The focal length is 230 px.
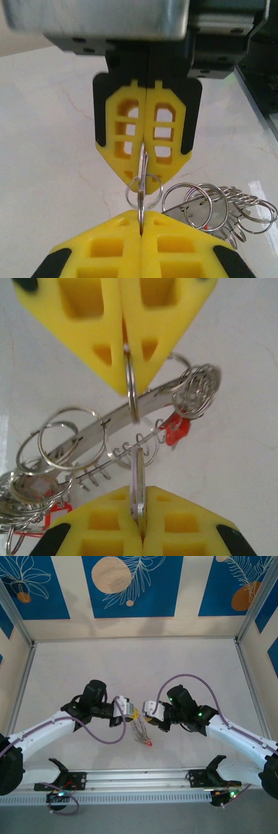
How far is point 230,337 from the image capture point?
0.34 metres

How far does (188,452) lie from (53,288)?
22.6 cm

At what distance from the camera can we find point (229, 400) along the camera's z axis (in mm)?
291

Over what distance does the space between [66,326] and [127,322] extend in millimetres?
16

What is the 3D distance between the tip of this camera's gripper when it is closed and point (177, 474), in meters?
0.16

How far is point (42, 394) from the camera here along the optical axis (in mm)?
258

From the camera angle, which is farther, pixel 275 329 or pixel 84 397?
pixel 275 329

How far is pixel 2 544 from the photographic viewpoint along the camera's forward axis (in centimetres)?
19.8

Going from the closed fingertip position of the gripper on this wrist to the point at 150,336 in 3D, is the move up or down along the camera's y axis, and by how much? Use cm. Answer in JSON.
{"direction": "up", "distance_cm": 5.6}

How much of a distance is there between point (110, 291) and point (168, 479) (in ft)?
0.70

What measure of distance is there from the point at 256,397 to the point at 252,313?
0.16m

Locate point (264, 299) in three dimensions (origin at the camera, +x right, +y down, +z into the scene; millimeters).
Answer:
(213, -199, 382)

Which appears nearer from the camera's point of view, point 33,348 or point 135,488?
point 135,488

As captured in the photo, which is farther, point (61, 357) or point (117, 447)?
point (61, 357)

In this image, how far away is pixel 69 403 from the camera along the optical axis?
25.8 centimetres

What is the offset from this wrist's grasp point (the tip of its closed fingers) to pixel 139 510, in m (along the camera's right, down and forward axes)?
(-0.001, -0.007, -0.029)

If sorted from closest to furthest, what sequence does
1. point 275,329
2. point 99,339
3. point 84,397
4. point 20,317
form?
point 99,339 < point 84,397 < point 20,317 < point 275,329

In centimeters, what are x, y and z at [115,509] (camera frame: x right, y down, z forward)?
(-0.7, 2.9, 7.2)

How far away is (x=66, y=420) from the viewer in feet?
0.82

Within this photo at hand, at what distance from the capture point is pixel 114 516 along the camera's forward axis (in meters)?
0.07

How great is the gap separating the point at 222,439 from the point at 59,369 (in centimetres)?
21.2

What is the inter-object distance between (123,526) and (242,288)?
0.45m

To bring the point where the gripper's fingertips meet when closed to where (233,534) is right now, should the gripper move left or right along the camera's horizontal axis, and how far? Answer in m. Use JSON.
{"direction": "right", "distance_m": 0.023}

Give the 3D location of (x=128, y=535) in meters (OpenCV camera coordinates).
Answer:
(-0.003, 0.031, 0.058)

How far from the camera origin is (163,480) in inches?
9.43

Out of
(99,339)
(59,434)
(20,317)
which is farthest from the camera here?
(20,317)

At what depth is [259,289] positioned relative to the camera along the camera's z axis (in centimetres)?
39.2
